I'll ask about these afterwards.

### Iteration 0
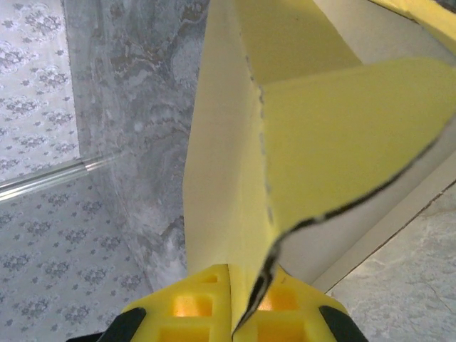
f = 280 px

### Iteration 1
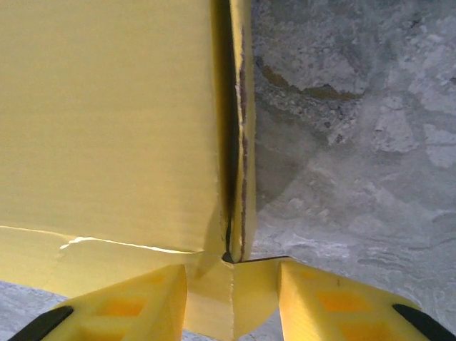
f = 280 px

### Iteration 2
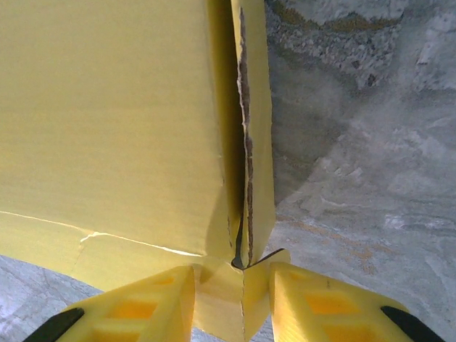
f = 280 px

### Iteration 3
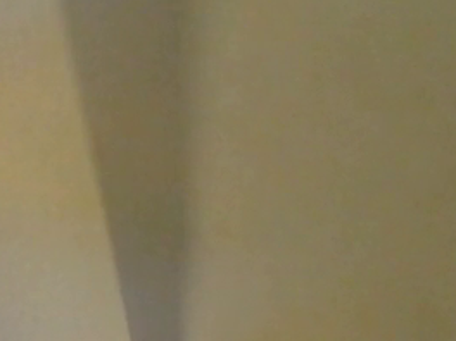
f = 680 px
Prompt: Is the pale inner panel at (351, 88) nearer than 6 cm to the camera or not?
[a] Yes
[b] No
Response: [b]

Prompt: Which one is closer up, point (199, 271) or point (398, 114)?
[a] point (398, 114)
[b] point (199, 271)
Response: [a]

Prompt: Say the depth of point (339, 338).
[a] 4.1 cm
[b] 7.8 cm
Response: [b]

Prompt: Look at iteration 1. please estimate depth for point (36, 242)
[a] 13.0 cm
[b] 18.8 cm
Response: [a]

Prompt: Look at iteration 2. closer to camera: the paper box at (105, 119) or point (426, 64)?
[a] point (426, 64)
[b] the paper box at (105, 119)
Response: [a]

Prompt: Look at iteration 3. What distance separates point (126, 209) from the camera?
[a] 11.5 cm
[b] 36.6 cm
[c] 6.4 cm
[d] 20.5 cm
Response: [a]

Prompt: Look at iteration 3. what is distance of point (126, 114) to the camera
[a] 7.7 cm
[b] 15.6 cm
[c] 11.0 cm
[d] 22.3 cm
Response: [c]

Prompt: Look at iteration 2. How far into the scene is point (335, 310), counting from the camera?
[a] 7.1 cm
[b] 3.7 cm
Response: [a]

